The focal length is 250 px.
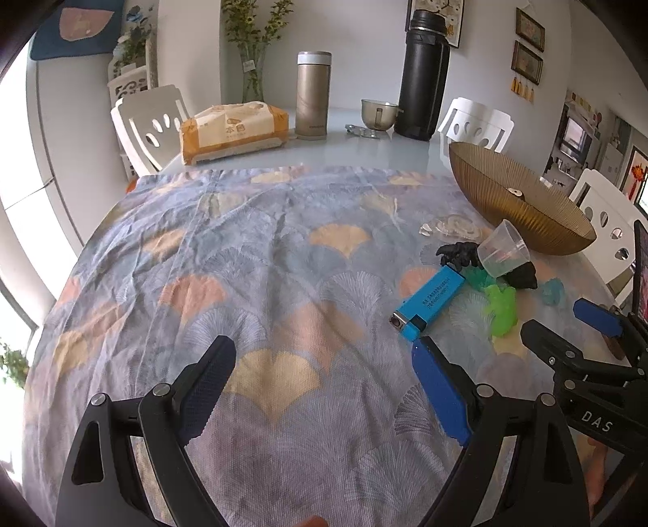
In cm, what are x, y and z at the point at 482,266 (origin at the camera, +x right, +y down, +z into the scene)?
(13.5, -0.3, 17.8)

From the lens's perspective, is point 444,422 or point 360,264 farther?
point 360,264

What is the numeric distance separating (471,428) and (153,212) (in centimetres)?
33.4

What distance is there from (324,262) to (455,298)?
113 millimetres

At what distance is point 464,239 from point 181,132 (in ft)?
1.423

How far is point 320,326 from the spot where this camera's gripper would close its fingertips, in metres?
0.028

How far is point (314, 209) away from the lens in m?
0.257

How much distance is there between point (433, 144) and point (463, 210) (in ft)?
1.283

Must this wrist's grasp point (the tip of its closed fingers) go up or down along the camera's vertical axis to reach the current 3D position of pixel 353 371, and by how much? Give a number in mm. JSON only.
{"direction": "down", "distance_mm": 25}

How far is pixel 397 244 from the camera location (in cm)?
22.7

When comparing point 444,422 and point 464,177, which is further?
point 464,177

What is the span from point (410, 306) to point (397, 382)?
53 mm

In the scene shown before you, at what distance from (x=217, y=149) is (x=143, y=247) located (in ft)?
0.770

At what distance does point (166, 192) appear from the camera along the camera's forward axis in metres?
0.280

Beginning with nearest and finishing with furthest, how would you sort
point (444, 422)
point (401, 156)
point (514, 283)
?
point (444, 422)
point (514, 283)
point (401, 156)

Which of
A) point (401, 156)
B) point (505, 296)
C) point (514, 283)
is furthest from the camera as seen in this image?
point (401, 156)

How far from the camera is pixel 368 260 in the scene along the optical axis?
209 millimetres

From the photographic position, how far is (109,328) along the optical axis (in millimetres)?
136

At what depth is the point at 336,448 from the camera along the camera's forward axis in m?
0.105

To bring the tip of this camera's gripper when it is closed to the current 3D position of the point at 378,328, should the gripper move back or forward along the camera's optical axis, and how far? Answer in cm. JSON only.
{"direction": "forward", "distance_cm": 3.0}

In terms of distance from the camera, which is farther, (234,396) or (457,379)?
(234,396)

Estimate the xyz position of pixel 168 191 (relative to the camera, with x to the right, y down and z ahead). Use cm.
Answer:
(-20.7, -10.7, 28.0)

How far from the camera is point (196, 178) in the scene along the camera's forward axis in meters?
0.305

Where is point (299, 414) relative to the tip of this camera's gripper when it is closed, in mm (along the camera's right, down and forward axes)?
(-12, 42, -13)

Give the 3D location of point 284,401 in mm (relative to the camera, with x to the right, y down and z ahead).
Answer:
(-20, 71, 122)

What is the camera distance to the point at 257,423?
111 mm

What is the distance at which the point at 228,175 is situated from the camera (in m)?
0.313
